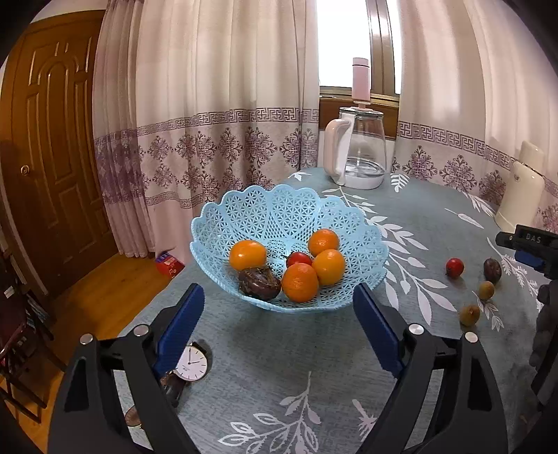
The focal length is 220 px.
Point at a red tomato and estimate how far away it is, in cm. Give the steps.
Location: (297, 257)
Endpoints: (286, 260), (310, 257)
Size in pixels = sqrt((310 - 286)**2 + (260 - 257)**2) = 24 px
Actual size ~ 2.6 cm
Distance from the camera = focal length * actual size / size in pixels = 220 * 2.6 / 24 = 23.8 cm
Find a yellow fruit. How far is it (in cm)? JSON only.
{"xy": [328, 264], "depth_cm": 21.9}
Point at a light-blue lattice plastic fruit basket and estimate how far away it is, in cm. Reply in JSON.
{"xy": [279, 218], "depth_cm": 31.6}
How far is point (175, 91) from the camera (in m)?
0.747
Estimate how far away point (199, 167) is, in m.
0.805
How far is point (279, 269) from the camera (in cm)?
24.9
